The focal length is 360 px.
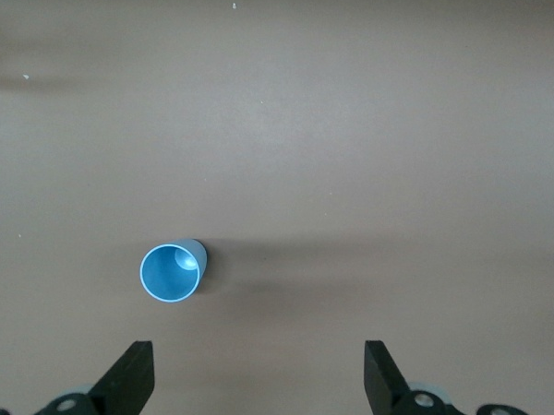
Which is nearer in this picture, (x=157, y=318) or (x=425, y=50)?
(x=425, y=50)

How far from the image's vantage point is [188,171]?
0.55m

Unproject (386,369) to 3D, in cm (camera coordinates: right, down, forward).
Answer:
(3.8, 5.6, 12.2)

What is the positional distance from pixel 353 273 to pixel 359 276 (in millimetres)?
11

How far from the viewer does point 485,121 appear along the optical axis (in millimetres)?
536

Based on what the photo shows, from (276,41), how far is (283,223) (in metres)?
0.27

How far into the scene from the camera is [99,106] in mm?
540

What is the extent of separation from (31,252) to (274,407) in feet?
1.56

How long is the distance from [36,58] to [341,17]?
17.77 inches

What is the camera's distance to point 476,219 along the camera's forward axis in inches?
21.93

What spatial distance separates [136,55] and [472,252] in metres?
0.60

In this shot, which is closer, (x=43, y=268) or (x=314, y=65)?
(x=314, y=65)

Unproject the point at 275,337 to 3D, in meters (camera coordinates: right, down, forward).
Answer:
(-0.002, 0.215, 0.587)

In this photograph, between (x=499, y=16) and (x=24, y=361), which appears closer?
(x=499, y=16)

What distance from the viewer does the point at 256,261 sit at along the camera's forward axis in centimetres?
57.0

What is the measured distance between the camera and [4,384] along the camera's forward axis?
60.4 cm

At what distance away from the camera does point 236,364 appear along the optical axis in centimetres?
59.5

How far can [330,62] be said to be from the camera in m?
0.53

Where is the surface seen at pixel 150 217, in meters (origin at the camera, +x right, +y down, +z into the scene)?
(-0.197, 0.015, 0.563)

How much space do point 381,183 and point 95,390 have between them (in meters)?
0.50

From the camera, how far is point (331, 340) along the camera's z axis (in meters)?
0.59
